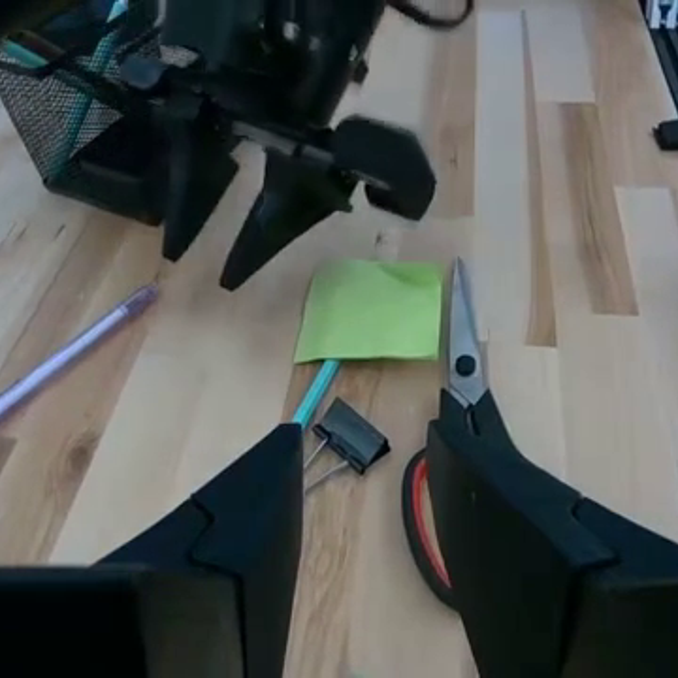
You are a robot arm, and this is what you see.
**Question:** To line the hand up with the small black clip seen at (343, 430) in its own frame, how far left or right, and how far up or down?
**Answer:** Right by 0.3 cm, then down by 8.0 cm.

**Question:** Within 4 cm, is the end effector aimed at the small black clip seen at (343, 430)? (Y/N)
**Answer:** N.

